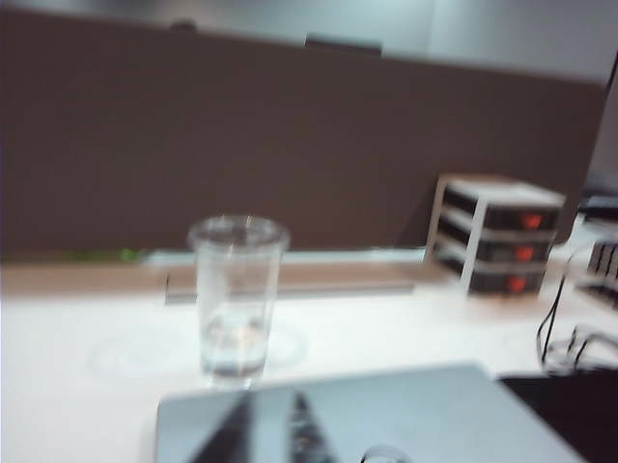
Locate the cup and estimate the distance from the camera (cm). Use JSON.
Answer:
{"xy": [237, 294], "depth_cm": 39.5}

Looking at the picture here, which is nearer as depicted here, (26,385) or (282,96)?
(26,385)

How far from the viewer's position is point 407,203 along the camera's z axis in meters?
0.779

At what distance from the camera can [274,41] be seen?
0.626 meters

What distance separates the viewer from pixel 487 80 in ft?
2.414

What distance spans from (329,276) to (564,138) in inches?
20.18

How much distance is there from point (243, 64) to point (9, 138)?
1.070 feet

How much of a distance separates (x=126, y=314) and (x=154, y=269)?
5.79 inches

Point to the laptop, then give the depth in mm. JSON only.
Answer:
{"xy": [406, 416], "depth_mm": 382}

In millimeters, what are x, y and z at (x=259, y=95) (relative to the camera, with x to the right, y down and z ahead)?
(-85, -201, 645)

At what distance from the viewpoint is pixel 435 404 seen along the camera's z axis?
15.79 inches

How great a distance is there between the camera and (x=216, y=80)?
2.044 ft

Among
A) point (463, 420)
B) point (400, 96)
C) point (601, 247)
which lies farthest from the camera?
point (601, 247)

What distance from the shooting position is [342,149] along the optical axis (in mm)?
710

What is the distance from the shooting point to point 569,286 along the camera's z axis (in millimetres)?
789

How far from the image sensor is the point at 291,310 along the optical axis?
599mm

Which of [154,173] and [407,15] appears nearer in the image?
[154,173]

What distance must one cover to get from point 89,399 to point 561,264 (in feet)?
2.862

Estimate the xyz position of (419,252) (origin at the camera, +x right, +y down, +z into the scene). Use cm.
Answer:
(20.2, 3.9, 86.7)
